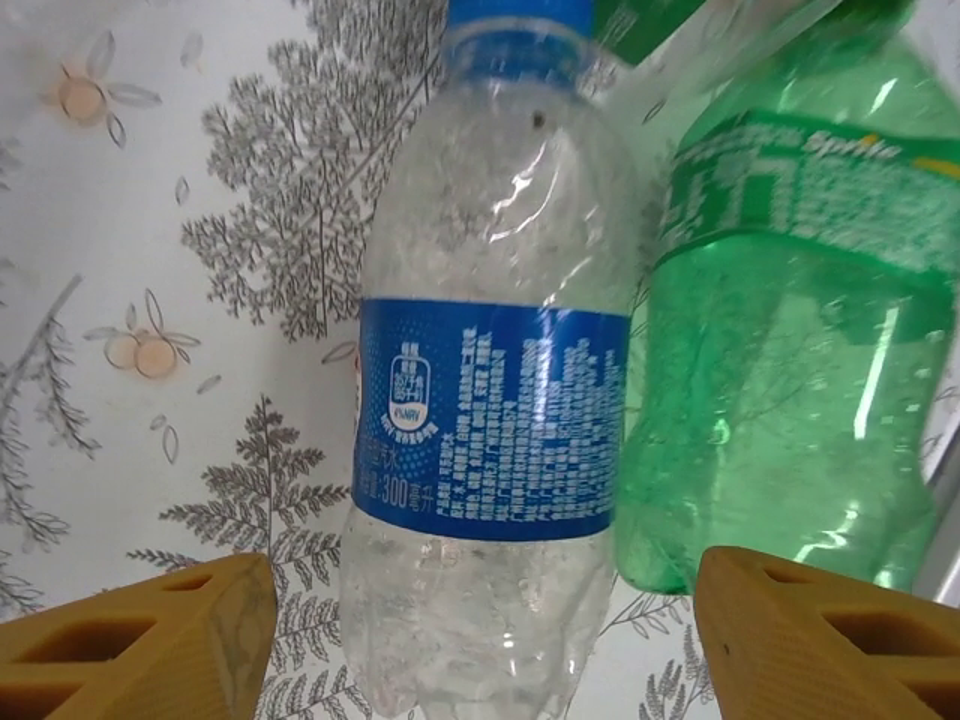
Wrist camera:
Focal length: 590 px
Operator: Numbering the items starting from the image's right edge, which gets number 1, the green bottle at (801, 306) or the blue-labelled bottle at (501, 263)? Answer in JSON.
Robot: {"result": "the green bottle"}
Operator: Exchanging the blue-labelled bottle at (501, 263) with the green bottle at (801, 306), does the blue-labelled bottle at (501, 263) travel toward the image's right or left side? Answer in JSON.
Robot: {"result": "right"}
